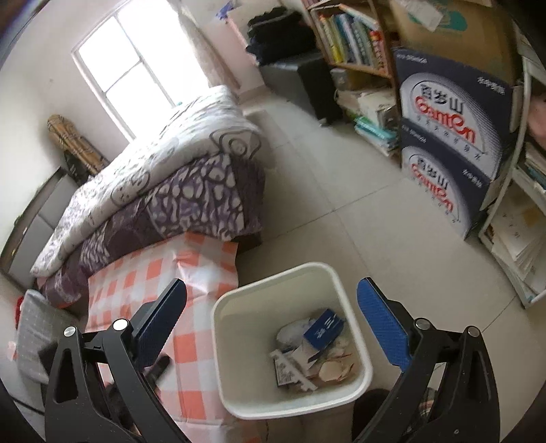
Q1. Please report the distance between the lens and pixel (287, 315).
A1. Pixel (287, 315) sits about 44.1 centimetres away.

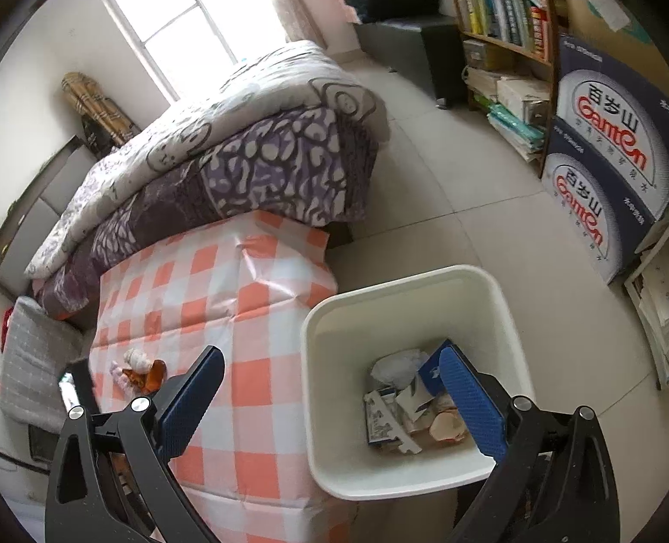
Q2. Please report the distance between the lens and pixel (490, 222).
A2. Pixel (490, 222) sits about 58.1 centimetres away.

